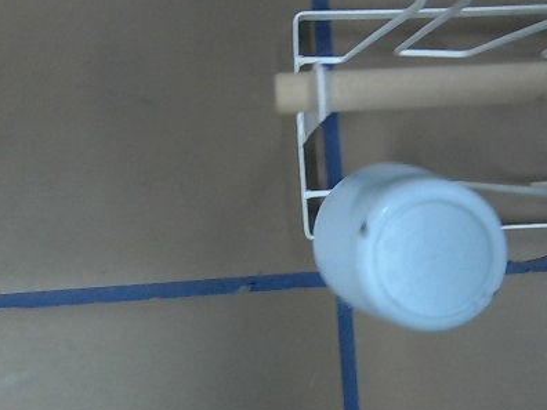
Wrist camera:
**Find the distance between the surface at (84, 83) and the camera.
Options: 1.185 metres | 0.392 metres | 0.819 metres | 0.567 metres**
0.392 metres

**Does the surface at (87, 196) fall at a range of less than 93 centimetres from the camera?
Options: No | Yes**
Yes

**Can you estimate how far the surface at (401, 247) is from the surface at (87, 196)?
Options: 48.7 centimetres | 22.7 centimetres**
22.7 centimetres

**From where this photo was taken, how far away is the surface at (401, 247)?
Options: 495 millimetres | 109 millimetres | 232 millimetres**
232 millimetres

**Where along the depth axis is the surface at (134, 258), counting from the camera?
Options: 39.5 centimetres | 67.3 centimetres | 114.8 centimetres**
39.5 centimetres

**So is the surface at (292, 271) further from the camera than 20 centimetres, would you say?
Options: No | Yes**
Yes

